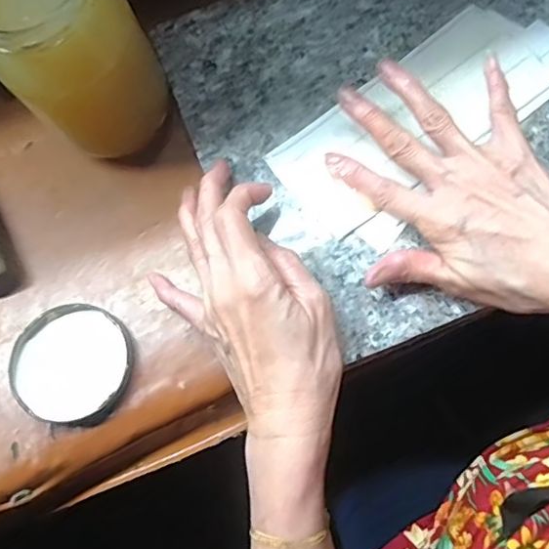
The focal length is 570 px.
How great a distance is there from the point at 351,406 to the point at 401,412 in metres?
0.050

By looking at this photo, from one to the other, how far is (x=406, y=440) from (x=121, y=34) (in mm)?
408

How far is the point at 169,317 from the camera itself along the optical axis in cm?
36.8

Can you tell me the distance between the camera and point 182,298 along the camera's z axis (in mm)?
350

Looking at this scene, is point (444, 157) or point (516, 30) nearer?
point (444, 157)

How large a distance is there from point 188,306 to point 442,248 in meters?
0.153

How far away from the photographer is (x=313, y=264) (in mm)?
346

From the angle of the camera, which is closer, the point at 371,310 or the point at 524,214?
the point at 524,214

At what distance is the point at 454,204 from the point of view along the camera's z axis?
0.306 metres

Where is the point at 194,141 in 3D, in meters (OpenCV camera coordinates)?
(-0.051, -0.086, 0.376)

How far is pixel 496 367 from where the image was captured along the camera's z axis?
0.540 metres

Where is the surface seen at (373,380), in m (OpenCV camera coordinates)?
(0.096, 0.102, 0.540)

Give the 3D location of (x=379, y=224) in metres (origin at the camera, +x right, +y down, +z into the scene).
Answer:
(0.065, -0.031, 0.345)

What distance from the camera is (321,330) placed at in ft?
0.995

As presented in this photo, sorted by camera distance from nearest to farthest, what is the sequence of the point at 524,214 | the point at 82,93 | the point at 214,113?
the point at 524,214 → the point at 82,93 → the point at 214,113

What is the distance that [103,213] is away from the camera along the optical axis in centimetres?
39.5

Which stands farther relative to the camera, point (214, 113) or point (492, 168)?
point (214, 113)

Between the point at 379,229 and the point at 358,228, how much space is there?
0.013 m

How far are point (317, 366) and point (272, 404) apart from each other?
0.032 metres

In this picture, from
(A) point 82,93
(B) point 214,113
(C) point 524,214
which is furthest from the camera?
(B) point 214,113

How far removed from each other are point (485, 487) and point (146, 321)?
0.874ft

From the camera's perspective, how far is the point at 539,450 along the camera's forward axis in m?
0.408

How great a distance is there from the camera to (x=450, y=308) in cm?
32.8
